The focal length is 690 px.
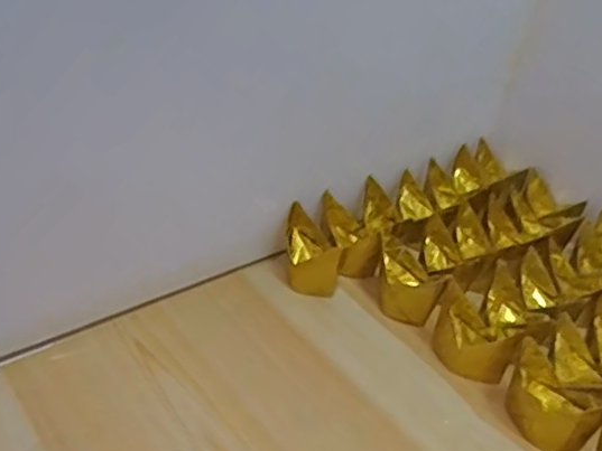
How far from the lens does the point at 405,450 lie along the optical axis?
362 millimetres

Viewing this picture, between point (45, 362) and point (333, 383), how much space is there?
0.537 ft

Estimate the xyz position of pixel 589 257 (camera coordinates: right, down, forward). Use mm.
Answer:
(211, 24, 504)

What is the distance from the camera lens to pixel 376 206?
518 mm

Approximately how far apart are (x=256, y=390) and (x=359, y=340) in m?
0.081

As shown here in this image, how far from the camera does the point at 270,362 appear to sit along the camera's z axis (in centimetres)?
40.9

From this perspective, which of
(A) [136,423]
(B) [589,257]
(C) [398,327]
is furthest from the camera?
(B) [589,257]

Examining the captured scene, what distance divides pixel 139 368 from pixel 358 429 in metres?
0.127

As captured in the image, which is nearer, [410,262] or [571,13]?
[410,262]

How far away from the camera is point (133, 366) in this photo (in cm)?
39.2

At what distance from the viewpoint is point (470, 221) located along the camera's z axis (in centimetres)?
50.4

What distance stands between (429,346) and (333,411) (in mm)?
95

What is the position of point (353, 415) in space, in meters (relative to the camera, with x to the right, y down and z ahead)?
(0.029, 0.105, 0.379)

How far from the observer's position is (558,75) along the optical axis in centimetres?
54.4

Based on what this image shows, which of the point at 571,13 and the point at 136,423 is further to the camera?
the point at 571,13

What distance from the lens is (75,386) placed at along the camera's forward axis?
377 mm

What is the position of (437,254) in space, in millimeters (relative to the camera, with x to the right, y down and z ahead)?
(97, 21, 489)

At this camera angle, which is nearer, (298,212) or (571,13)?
(298,212)

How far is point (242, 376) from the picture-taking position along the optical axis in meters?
0.397

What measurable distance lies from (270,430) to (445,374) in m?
0.119

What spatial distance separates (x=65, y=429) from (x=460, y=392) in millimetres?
223

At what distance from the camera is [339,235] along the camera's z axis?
49.7cm

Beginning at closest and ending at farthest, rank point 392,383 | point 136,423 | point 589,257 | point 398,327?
point 136,423, point 392,383, point 398,327, point 589,257
